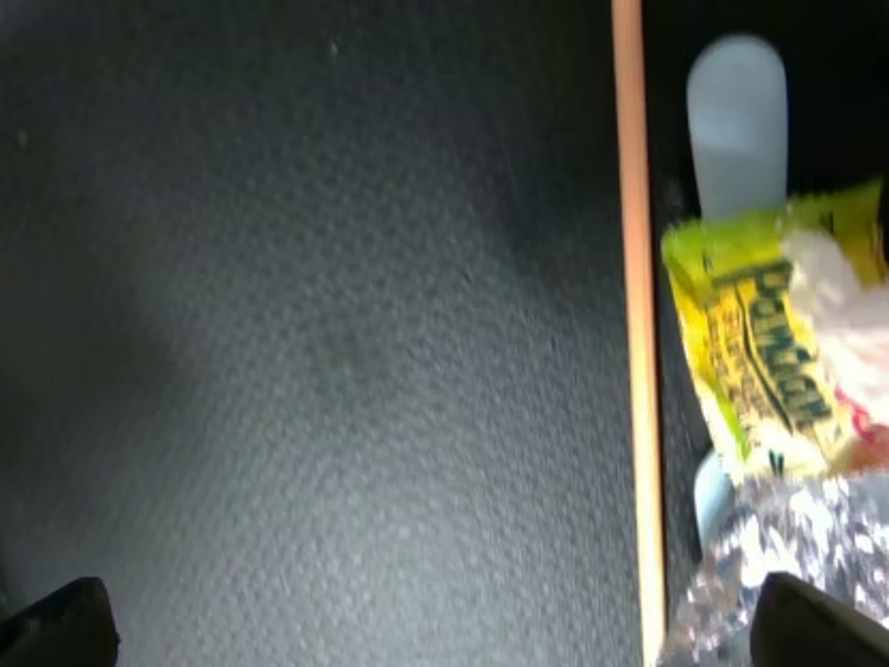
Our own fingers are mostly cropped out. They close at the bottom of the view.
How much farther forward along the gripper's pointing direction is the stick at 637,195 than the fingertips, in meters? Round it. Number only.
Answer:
0.11
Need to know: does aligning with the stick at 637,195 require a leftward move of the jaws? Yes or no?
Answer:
no
